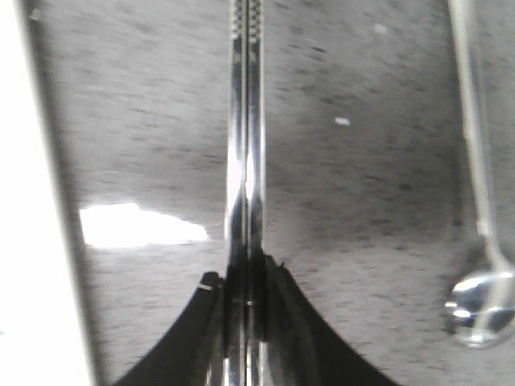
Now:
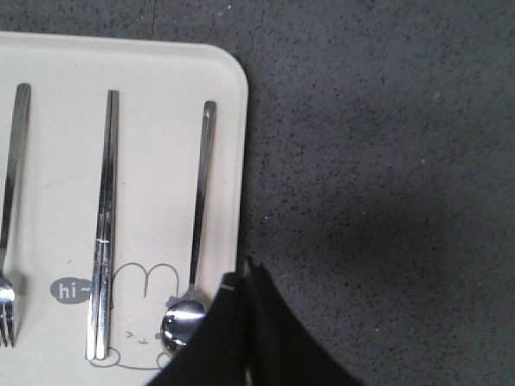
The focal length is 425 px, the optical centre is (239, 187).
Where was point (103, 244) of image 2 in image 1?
out of view
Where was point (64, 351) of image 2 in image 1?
out of view
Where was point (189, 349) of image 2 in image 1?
on the gripper
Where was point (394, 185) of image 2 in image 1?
[332, 86]
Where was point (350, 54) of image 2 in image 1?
out of view
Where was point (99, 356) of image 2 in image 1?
out of view
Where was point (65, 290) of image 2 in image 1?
out of view
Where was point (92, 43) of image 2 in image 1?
out of view
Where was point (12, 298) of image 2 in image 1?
out of view
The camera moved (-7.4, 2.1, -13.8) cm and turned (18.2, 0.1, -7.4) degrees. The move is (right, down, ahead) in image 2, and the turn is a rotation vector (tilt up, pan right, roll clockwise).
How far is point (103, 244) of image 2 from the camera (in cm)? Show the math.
Match in image 1: out of view, so can't triangulate
Depth ≈ 30.3 cm
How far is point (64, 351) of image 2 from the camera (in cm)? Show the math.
Match in image 1: out of view, so can't triangulate
Depth ≈ 29.5 cm
